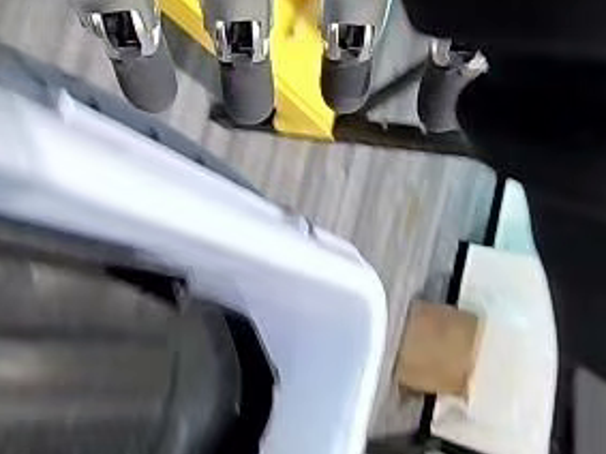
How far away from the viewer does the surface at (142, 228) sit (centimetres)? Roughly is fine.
It's 25 cm away.
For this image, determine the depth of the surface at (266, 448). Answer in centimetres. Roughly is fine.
The surface at (266, 448) sits about 39 cm away.
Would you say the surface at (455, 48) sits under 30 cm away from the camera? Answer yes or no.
Yes
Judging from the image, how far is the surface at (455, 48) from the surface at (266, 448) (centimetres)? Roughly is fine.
Around 30 cm, point to point.
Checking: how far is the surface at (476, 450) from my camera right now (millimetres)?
The depth is 1581 mm.
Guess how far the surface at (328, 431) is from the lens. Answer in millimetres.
It's roughly 384 mm from the lens.
